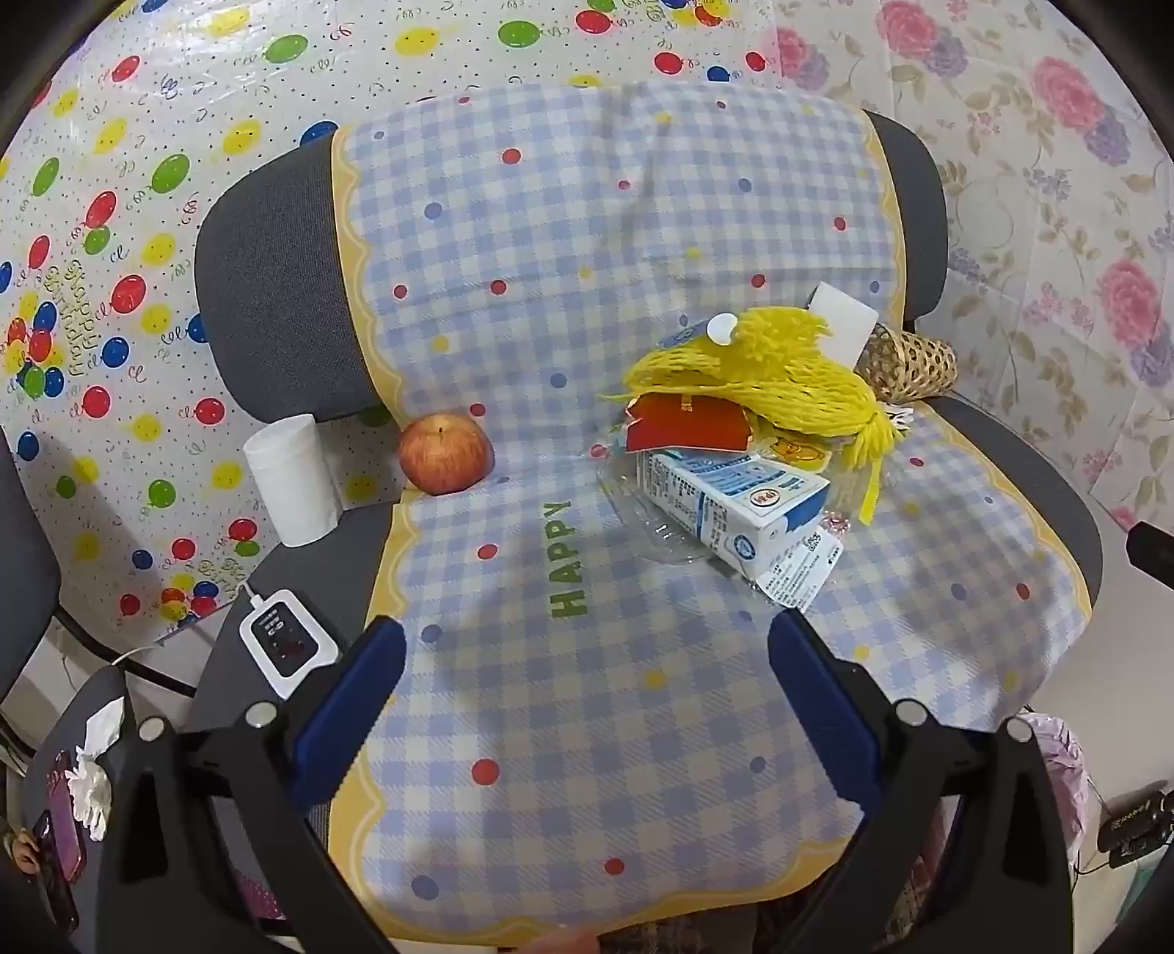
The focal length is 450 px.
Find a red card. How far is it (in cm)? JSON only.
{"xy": [687, 426], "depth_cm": 27.3}
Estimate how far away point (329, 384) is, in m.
0.358
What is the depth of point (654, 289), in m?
0.369
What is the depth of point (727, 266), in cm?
36.9
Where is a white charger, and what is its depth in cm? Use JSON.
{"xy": [283, 646], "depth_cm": 25.6}
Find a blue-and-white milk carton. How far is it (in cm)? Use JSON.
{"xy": [734, 507], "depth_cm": 22.0}
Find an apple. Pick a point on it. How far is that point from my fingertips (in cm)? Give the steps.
Where the fingertips would meet: at (584, 613), depth ≈ 13.1 cm
Apple: at (446, 456), depth ≈ 37.1 cm
Ahead = object depth − fingertip depth = 37.1 − 13.1 = 24.0 cm
Right of the fingertips ≈ -11.8 cm
Down from the fingertips ≈ -6.8 cm
Straight-line distance = √(ahead² + right² + down²) = √(24.0² + (-11.8)² + (-6.8)²) = 27.6 cm
